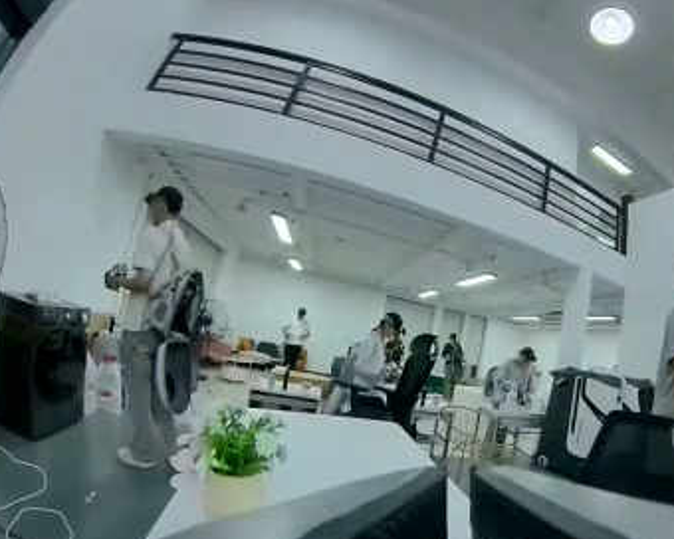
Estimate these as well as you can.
[request] Under 5 metres from the camera, pixel 355,310? (Y/N)
[reply] N
[request] camera to pixel 530,68 distance pls
In m, please.
[reply] 3.17 metres
[request] Find the depth of pixel 615,213. In m, please.
[reply] 3.16 metres
[request] Please tell me whether pixel 318,215 or pixel 534,165 is farther from the camera.
[reply] pixel 318,215
[request] Depth estimate for pixel 581,52, please. In m, please.
[reply] 3.21 metres
